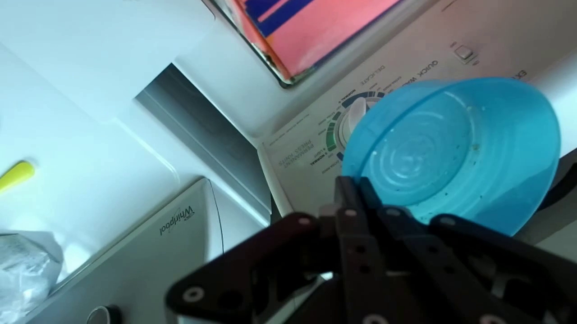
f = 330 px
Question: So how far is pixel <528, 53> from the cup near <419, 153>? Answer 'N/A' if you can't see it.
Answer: 0.203 m

